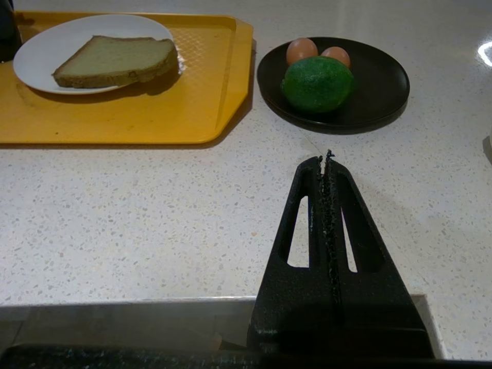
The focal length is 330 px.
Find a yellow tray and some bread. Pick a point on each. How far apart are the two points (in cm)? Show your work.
Yellow tray: at (165, 111), depth ≈ 41.2 cm
Bread: at (115, 61), depth ≈ 42.3 cm
Difference in the image plane ≈ 9.7 cm
Depth difference = 42.3 - 41.2 = 1.1 cm
Total distance = √(difference in the image plane² + depth difference²) = √(9.7² + 1.1²) = 9.8 cm
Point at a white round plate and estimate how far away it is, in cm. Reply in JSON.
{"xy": [41, 54], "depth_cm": 44.9}
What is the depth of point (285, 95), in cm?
39.2
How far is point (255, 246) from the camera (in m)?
0.30
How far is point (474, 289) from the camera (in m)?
0.28
